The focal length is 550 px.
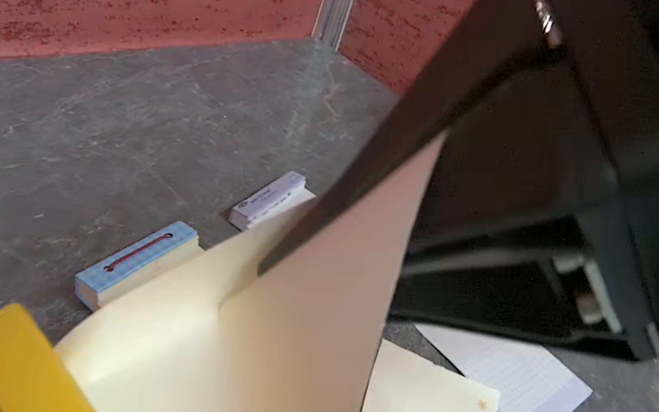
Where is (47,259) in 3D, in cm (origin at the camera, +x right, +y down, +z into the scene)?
(-18.8, 3.4, 36.0)

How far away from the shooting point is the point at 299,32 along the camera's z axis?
88.8 centimetres

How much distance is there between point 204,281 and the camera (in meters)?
0.13

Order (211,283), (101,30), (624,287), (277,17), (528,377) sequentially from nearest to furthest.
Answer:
(624,287) < (211,283) < (528,377) < (101,30) < (277,17)

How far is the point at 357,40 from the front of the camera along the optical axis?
0.90 m

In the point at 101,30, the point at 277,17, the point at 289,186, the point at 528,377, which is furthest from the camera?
the point at 277,17

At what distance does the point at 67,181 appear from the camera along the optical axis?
42.6cm

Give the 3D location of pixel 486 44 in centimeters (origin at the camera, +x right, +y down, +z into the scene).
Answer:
(2.5, -2.4, 9.3)

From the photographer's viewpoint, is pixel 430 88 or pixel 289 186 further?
pixel 289 186

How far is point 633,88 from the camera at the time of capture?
7.4 cm

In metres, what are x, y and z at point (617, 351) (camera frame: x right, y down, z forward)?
(0.057, 0.027, 0.112)

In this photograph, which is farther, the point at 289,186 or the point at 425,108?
the point at 289,186

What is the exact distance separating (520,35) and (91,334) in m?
0.11

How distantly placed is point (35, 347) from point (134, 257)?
25.4 centimetres

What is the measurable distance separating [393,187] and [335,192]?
1.7 centimetres

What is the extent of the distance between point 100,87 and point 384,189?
51.4 cm

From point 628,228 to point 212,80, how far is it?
608mm

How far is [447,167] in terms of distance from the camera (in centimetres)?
9.1

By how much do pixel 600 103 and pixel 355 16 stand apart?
0.86 meters

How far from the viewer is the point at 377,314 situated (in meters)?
0.10

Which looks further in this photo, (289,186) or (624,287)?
(289,186)

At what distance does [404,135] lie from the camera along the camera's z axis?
3.95 inches

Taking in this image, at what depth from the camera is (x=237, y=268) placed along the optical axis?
132 millimetres
